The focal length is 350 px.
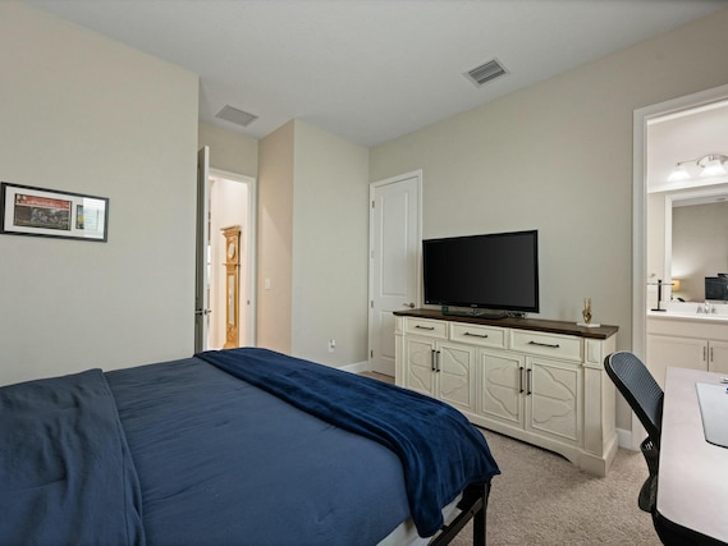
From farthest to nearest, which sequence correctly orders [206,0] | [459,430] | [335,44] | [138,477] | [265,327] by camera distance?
[265,327], [335,44], [206,0], [459,430], [138,477]

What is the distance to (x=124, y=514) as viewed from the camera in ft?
2.47

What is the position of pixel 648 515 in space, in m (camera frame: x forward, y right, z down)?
(1.83, 1.52, 1.30)

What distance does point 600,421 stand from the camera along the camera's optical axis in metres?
2.20

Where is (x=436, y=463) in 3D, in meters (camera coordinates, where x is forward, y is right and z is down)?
(1.18, 0.25, 0.65)

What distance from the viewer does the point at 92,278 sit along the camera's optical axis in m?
2.46

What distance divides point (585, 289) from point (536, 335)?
2.10 feet

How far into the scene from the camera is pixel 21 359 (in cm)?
220

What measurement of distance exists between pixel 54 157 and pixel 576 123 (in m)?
3.86

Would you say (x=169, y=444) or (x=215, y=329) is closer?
(x=169, y=444)

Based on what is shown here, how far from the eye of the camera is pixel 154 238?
274 centimetres

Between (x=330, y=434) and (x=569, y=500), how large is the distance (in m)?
1.65

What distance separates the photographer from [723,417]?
1.12 metres

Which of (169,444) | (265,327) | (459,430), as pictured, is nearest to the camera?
(169,444)

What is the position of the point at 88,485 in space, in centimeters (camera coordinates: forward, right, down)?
(84, -66, 51)

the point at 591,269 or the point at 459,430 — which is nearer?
the point at 459,430

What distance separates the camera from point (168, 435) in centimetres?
117

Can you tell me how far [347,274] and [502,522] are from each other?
9.95 feet

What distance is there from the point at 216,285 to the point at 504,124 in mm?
4733

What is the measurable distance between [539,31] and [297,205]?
103 inches

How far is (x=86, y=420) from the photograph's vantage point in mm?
1195

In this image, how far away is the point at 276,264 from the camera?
4041 millimetres

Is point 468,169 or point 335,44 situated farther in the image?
point 468,169
